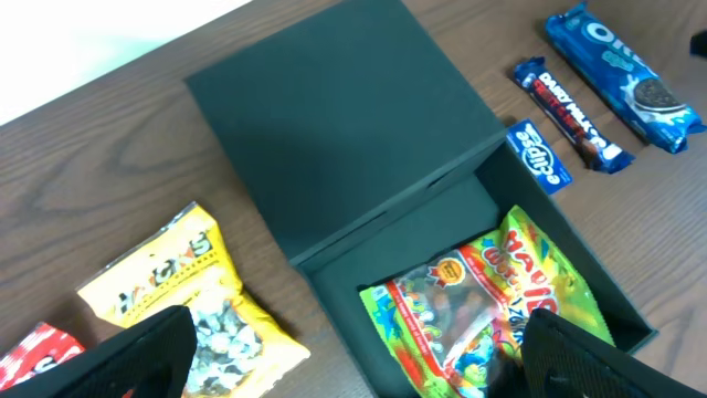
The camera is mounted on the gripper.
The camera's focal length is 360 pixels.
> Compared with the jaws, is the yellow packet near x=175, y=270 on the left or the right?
Left.
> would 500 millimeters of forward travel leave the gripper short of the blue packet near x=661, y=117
No.
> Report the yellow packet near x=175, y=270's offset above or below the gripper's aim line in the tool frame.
Down 103 millimeters.
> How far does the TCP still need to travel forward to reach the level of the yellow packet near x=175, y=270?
Approximately 159 millimeters.
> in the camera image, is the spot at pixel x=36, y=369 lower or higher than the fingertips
Lower.
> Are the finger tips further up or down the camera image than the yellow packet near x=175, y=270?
Down.
